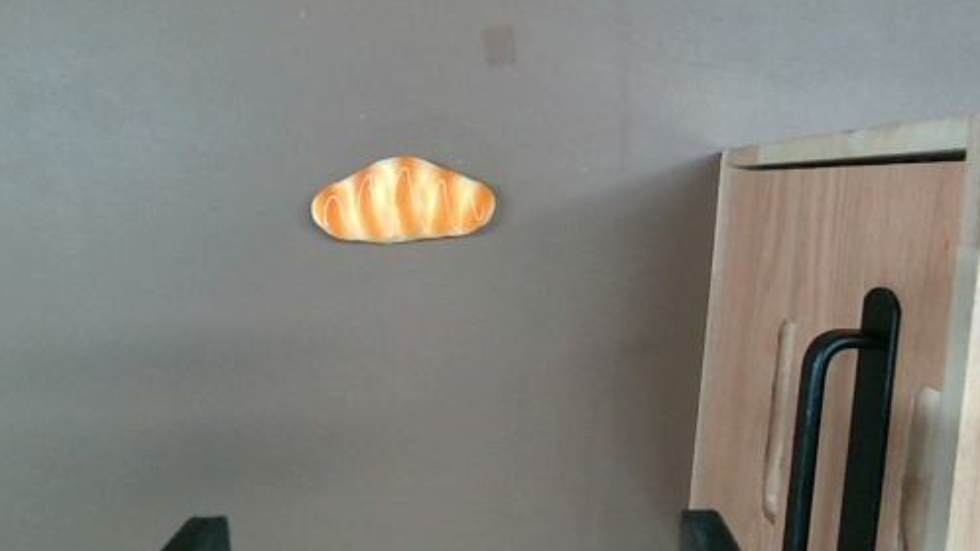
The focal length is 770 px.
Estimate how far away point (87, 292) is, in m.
0.593
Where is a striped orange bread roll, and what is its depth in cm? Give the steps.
Pixel: (404, 199)
Edge pixels: (311, 210), (489, 189)
Size in the image = √((489 − 311)² + (210 − 189)²) = 179 px
True size ≈ 13.3 cm
Distance = focal length × true size / size in the image = 770 × 13.3 / 179 = 57.2 cm
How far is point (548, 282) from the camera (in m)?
0.605
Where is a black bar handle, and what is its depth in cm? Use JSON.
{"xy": [876, 341], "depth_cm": 34.7}
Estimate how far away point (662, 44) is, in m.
0.594
